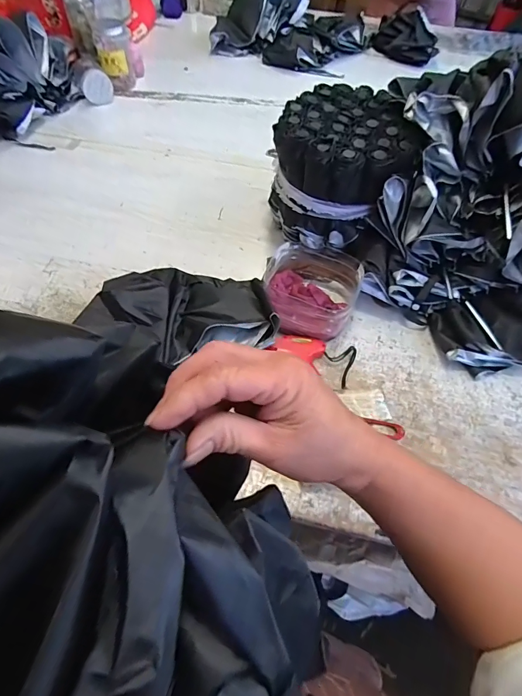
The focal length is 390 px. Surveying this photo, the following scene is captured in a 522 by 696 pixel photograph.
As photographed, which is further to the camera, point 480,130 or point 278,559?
point 480,130

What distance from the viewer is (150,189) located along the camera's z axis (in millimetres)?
909

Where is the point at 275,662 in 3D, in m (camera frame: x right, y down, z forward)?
(0.006, 0.137, 0.168)

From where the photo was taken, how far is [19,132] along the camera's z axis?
1026 millimetres

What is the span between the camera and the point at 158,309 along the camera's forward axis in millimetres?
620

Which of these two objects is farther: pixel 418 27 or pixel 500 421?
pixel 418 27

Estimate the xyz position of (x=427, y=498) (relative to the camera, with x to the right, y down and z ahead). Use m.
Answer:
(0.102, 0.092, 0.237)

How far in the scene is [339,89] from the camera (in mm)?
726

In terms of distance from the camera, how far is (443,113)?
23.95 inches

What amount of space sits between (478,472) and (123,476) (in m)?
0.569

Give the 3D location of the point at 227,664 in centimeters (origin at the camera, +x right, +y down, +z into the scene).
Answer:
(-1.4, 13.4, 16.4)

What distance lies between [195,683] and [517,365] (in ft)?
2.308

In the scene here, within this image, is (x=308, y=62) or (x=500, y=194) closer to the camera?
(x=500, y=194)

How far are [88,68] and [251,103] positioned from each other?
0.496 m

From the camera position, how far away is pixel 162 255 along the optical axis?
811 millimetres

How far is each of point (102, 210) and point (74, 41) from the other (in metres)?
0.733

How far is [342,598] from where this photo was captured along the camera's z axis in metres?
0.779

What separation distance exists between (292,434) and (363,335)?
0.523 metres

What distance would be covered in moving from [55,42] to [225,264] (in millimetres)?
965

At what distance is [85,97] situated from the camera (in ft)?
3.697

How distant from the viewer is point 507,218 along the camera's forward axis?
0.630 metres

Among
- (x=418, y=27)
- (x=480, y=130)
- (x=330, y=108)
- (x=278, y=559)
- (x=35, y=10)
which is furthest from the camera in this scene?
(x=418, y=27)

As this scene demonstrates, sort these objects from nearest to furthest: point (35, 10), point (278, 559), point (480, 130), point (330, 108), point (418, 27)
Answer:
point (278, 559) → point (480, 130) → point (330, 108) → point (35, 10) → point (418, 27)
